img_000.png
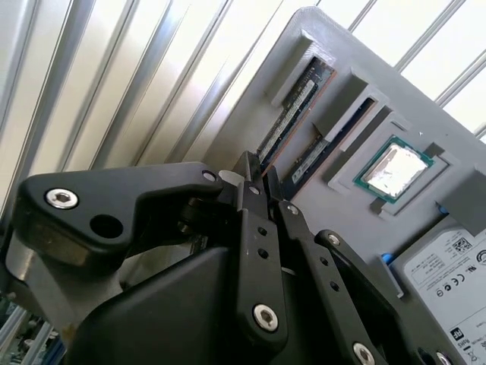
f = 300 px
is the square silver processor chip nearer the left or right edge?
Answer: right
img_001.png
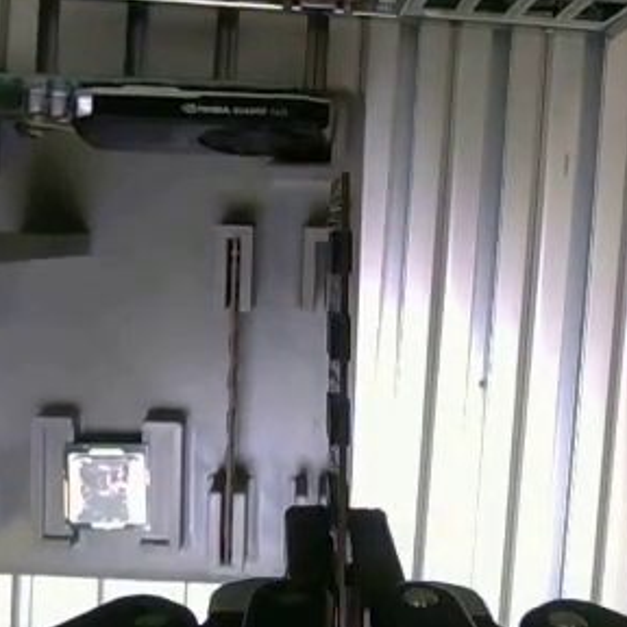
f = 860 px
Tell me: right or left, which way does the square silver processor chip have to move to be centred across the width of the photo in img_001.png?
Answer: right
